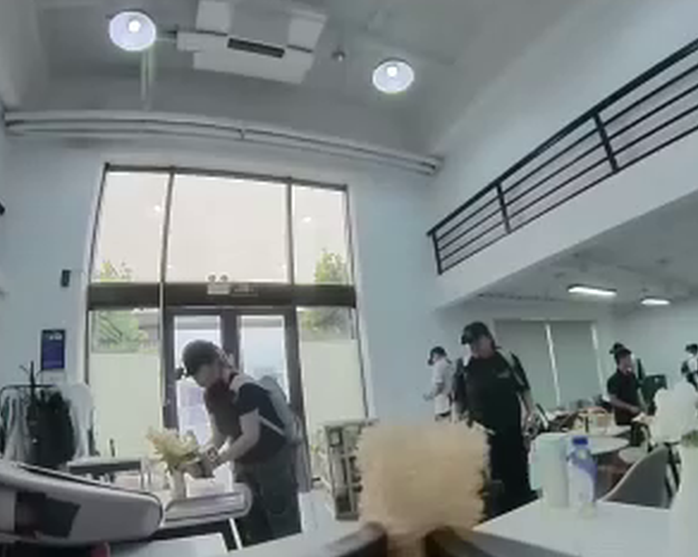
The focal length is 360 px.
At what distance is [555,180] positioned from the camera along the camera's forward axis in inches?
156.53

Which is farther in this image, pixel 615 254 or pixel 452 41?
pixel 452 41

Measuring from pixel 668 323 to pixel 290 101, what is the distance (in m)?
7.536

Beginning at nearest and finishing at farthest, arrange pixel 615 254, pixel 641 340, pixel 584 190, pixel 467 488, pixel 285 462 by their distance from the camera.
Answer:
pixel 467 488
pixel 285 462
pixel 584 190
pixel 615 254
pixel 641 340

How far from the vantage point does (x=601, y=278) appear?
483.7 centimetres

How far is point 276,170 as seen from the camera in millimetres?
5696

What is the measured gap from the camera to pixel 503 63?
15.430ft

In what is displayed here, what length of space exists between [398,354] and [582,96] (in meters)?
4.189

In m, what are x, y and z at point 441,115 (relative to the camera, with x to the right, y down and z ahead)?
(1.486, -2.810, 5.890)

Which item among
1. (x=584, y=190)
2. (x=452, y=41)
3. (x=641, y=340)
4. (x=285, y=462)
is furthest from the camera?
(x=641, y=340)

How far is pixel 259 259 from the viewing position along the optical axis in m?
5.196

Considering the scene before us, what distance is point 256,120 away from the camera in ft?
17.390

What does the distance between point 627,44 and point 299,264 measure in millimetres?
5031

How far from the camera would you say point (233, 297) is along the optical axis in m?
4.841

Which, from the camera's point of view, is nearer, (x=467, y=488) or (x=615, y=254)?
(x=467, y=488)

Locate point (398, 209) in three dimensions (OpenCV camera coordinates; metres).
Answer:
(0.823, -1.206, 6.196)

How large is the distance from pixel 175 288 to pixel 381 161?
3905 millimetres

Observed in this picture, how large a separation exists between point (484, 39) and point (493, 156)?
65.67 inches

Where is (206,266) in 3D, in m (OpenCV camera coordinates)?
(-1.933, -0.193, 4.881)

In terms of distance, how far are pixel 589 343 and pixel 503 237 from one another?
3.519 meters

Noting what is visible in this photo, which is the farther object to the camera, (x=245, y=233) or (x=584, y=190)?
(x=245, y=233)

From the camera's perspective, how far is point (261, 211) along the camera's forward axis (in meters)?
5.510

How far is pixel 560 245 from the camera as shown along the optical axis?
3.761 m
